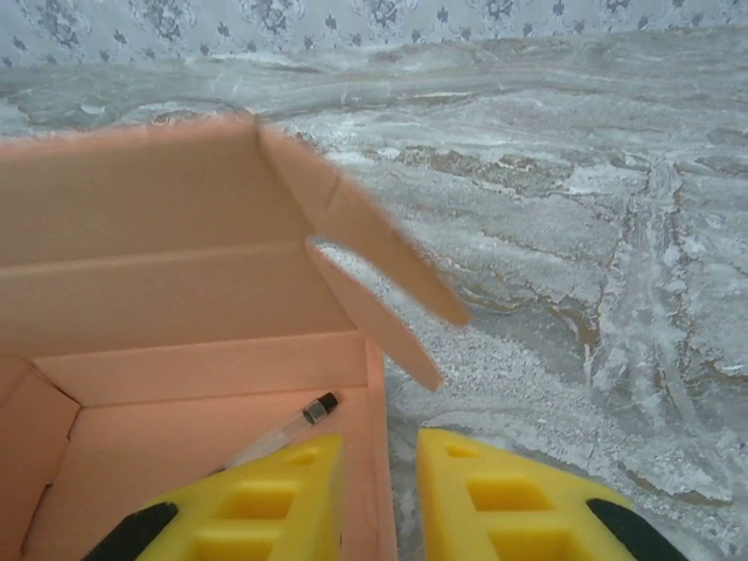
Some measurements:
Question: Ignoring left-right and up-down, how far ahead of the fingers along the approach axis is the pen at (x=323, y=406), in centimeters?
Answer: Approx. 8.9 centimeters.

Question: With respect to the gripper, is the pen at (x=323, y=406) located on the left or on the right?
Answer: Pretty sure it's left.

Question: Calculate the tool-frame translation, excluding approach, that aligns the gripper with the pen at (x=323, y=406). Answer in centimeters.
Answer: It's 2.4 centimeters left and 6.3 centimeters down.

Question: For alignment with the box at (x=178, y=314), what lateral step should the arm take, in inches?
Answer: Approximately 2.6 inches left.

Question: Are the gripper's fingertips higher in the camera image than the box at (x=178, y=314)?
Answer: No.

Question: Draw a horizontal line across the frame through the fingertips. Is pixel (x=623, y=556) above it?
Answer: No.

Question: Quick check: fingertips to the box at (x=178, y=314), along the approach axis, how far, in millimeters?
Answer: Approximately 60 millimeters.

